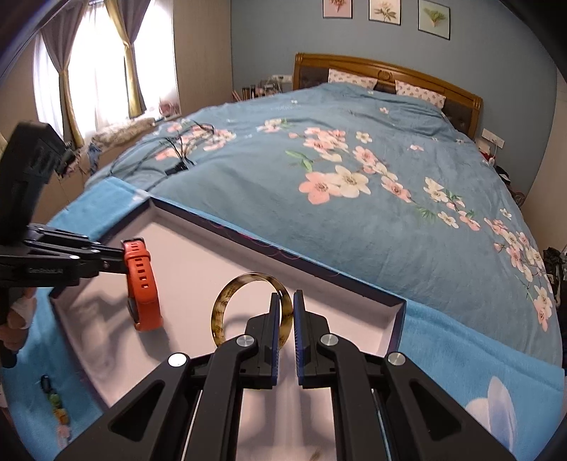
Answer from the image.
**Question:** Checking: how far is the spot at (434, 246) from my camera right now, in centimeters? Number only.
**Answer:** 31.6

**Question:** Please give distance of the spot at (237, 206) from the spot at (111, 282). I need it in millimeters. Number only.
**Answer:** 259

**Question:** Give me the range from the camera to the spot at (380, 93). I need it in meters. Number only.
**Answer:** 1.281

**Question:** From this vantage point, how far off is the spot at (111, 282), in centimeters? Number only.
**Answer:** 17.9

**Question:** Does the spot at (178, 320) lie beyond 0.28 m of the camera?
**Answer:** no

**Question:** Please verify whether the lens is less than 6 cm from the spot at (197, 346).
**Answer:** no

